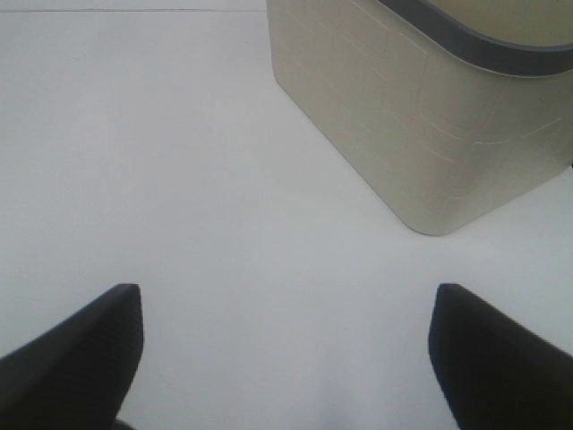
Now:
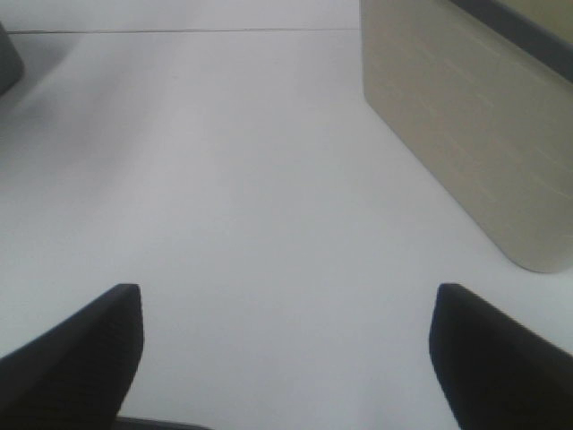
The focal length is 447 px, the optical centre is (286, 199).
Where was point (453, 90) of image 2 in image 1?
[350, 65]
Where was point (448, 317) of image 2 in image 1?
on the gripper
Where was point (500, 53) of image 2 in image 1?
[387, 26]
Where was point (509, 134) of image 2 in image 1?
[399, 105]
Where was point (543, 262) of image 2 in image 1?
[436, 225]
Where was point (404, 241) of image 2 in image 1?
[313, 214]
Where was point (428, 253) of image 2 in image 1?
[335, 224]
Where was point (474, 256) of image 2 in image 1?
[376, 224]
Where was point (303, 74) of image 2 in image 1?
[213, 55]
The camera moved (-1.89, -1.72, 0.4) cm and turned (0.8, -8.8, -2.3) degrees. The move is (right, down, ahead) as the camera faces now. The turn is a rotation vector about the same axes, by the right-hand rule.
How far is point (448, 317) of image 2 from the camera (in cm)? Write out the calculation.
Same point in image 1: it moves with the camera, so can't triangulate
Depth by eye ≈ 10.9 cm
